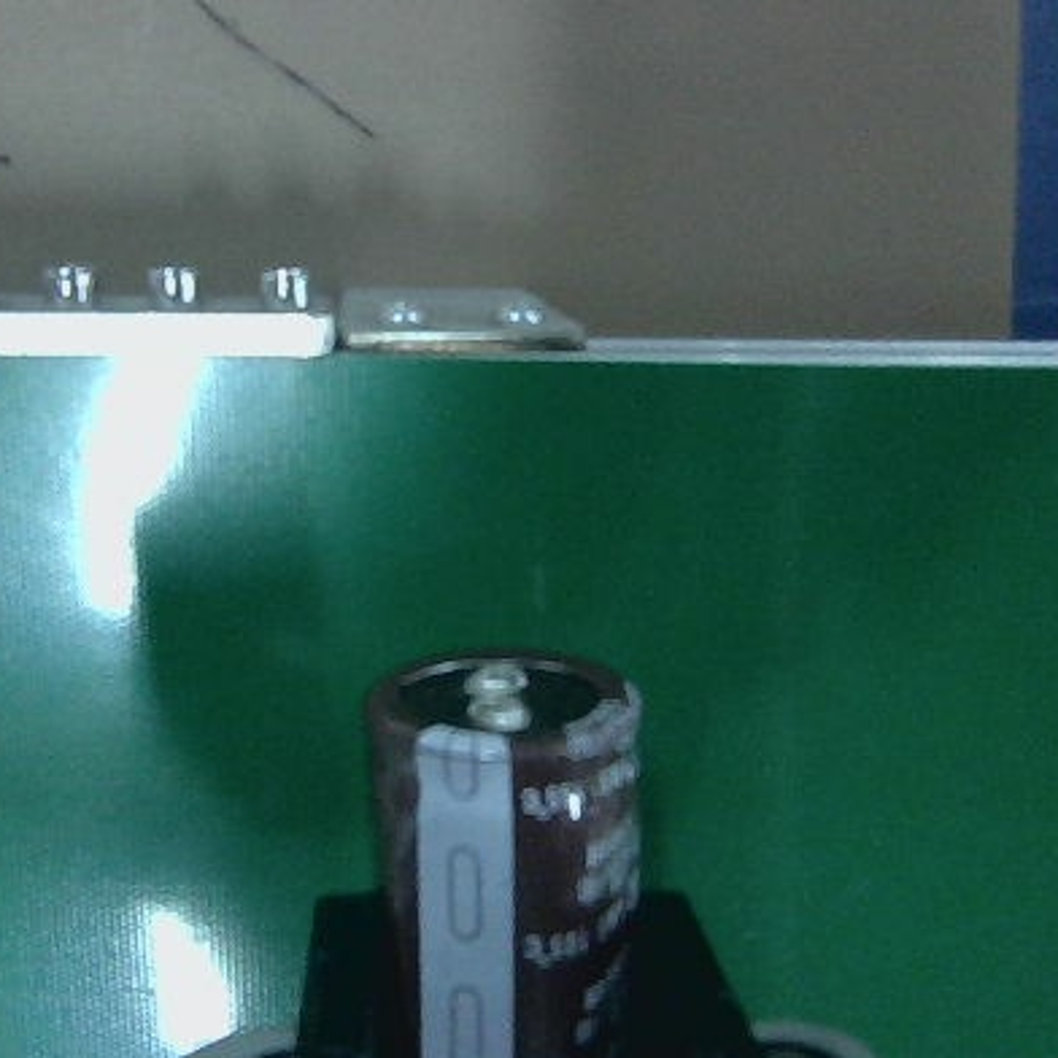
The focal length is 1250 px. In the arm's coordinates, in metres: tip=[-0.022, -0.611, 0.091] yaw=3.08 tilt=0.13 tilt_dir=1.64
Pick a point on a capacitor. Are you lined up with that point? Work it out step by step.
Capacitor: pixel (506, 759)
Spot straight below the gripper: (498, 970)
Error right in the picture ≈ -0.001 m
Error up in the picture ≈ 0.039 m
Picture right, in the arm's axes = (cos(yaw), sin(yaw)) = (cos(3.08), sin(3.08)) = (-0.998, 0.062)
Picture up, in the arm's axes = (-sin(yaw), cos(yaw)) = (-0.062, -0.998)
Move = error right * picture right + error up * picture up = -0.001 * (-0.998, 0.062) + 0.039 * (-0.062, -0.998) = (-0.001, -0.039) m
Goal = tip + move = (-0.022, -0.611) + (-0.001, -0.039) = (-0.023, -0.650) m
Length of the move = sqrt((-0.001)^2 + (-0.039)^2) = 0.039 m
Lined up (within 0.02 m)? 0.039 >= 0.02, so no
